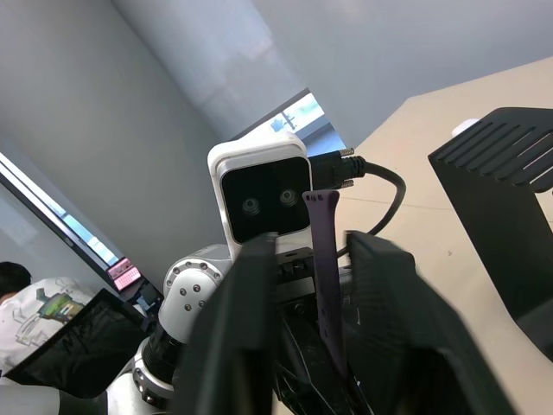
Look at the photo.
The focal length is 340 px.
1. How much distance separates the camera from the surface at (517, 284)? Report lengths in centimetres. Digits only.
23.4
2. How much distance separates the camera from the surface at (536, 187)? Report lengths in centimetres. Digits only.
12.9
3. How much distance separates the camera from the surface at (371, 147)? Report lengths in centimetres. Digits only.
78.3
4. How much distance separates the camera from the surface at (522, 143)? Report lengths in centimetres. Digits only.
15.3
5. How much distance separates the camera from the surface at (327, 249)? Report lengths in centimetres. Digits only.
8.7
